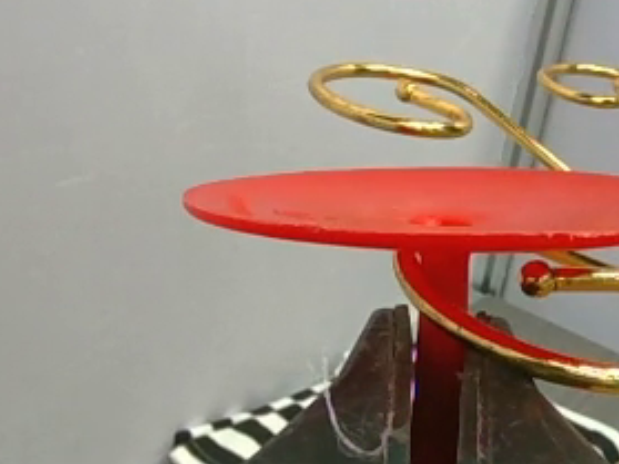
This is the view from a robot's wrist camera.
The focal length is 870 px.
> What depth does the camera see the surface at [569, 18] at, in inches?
31.1
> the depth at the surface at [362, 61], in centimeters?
60.9
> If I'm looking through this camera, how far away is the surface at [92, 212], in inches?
18.6
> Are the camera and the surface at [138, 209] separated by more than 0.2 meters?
yes
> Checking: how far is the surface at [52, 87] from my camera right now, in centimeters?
42.6
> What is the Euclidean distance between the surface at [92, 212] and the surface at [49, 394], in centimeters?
10.4
